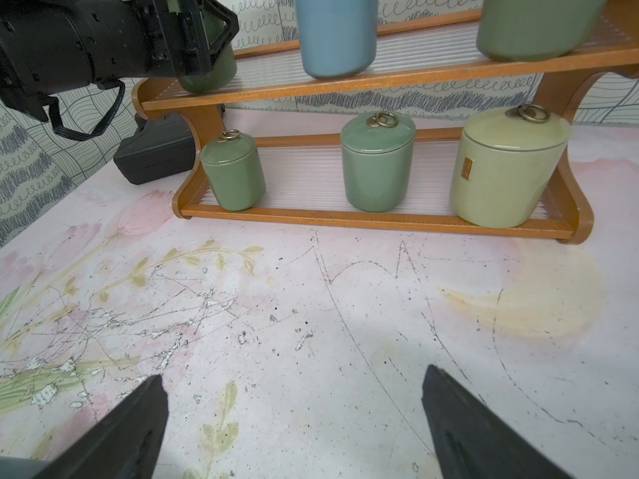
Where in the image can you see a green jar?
[207,80]

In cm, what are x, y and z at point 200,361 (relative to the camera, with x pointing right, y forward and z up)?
(-12.6, 27.3, -11.9)

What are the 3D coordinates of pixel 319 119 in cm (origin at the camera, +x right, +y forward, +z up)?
(-0.3, 54.3, 22.8)

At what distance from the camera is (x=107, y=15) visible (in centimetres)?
19.6

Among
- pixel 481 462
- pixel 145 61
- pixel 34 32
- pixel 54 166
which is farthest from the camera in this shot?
pixel 54 166

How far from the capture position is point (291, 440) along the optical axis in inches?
8.88

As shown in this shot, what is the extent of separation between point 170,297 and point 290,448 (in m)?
0.22

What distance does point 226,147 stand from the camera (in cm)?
32.1

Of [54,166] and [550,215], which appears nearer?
[550,215]

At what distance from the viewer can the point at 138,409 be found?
76 mm

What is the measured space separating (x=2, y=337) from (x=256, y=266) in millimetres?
355

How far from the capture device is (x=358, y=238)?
13.60 inches

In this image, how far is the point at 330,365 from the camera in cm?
25.8

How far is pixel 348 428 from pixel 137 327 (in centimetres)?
26.0

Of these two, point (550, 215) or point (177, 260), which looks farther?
point (177, 260)

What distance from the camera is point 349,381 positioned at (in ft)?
0.81

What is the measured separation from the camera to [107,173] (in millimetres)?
538

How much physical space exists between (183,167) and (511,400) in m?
0.54
